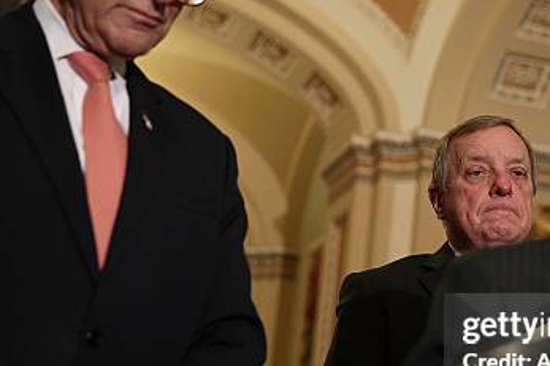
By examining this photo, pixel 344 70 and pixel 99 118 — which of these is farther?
pixel 344 70

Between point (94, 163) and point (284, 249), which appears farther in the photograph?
point (284, 249)

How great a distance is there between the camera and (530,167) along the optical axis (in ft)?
7.38

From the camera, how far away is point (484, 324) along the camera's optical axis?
136cm

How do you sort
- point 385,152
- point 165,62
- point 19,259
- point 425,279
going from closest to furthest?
point 19,259, point 425,279, point 385,152, point 165,62

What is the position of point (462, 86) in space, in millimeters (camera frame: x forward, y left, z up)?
(9710, -1534, 795)

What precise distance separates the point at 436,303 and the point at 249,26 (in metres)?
9.38

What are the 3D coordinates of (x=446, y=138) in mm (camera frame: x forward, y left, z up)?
(2299, -333, 87)

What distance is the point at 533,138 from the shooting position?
9528 millimetres

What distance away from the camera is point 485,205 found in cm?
210

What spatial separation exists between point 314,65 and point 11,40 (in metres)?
8.81

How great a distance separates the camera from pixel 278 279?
1409 cm

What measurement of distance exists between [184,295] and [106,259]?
164 millimetres

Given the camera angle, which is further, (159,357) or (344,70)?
(344,70)

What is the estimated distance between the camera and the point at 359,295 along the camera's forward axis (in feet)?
6.84

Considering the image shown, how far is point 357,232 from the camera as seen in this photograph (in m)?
10.0

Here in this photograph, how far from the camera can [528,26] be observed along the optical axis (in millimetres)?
9413

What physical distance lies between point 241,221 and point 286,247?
480 inches

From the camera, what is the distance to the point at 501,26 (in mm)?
9389

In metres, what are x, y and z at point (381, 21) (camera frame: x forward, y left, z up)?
(10.12, -0.90, 1.37)

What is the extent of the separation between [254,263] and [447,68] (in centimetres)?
509

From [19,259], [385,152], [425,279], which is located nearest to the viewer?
[19,259]

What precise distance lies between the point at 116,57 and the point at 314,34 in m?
8.50
